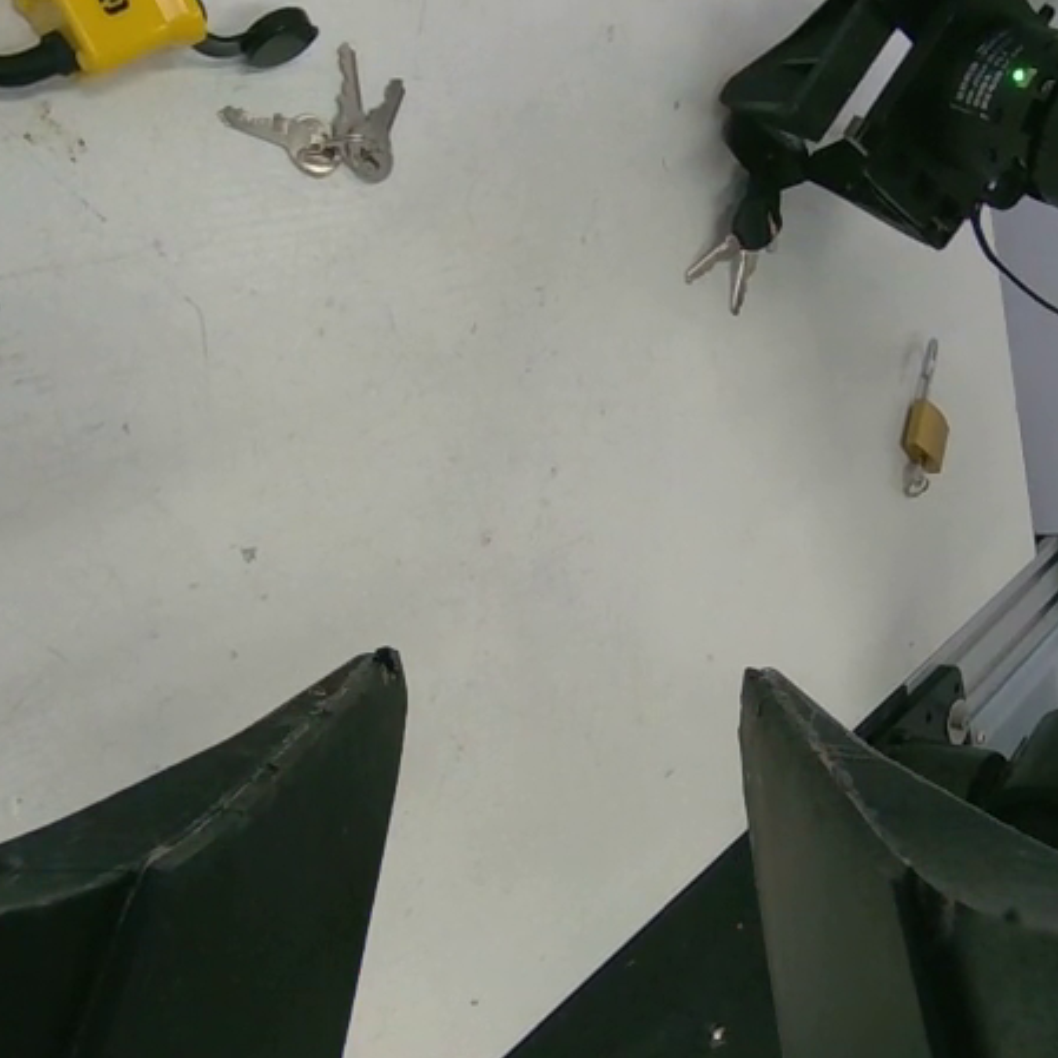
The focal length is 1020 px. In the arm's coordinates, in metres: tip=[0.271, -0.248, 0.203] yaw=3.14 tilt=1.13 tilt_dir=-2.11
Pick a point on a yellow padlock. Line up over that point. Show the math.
Yellow padlock: at (104, 41)
Where the gripper would land: (84, 626)
Offset right in the image ≈ -0.005 m
Offset up in the image ≈ 0.153 m
Image right, in the arm's axes = (cos(yaw), sin(yaw)) = (cos(3.14), sin(3.14)) = (-1.000, 0.002)
Image up, in the arm's axes = (-sin(yaw), cos(yaw)) = (-0.002, -1.000)
Move = offset right * image right + offset up * image up = -0.005 * (-1.000, 0.002) + 0.153 * (-0.002, -1.000) = (0.005, -0.153) m
Target = tip + move = (0.271, -0.248) + (0.005, -0.153) = (0.276, -0.401) m
Length of the move = sqrt(0.005^2 + (-0.153)^2) = 0.153 m
Lined up before moving (within 0.02 m)? 0.153 >= 0.02, so no
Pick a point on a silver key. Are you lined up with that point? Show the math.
Silver key: at (286, 130)
Where the gripper would land: (84, 626)
Offset right in the image ≈ 0.058 m
Offset up in the image ≈ 0.155 m
Image right, in the arm's axes = (cos(yaw), sin(yaw)) = (cos(3.14), sin(3.14)) = (-1.000, 0.002)
Image up, in the arm's axes = (-sin(yaw), cos(yaw)) = (-0.002, -1.000)
Move = offset right * image right + offset up * image up = 0.058 * (-1.000, 0.002) + 0.155 * (-0.002, -1.000) = (-0.058, -0.155) m
Target = tip + move = (0.271, -0.248) + (-0.058, -0.155) = (0.213, -0.403) m
Length of the move = sqrt((-0.058)^2 + (-0.155)^2) = 0.165 m
Lined up (within 0.02 m)? 0.165 >= 0.02, so no
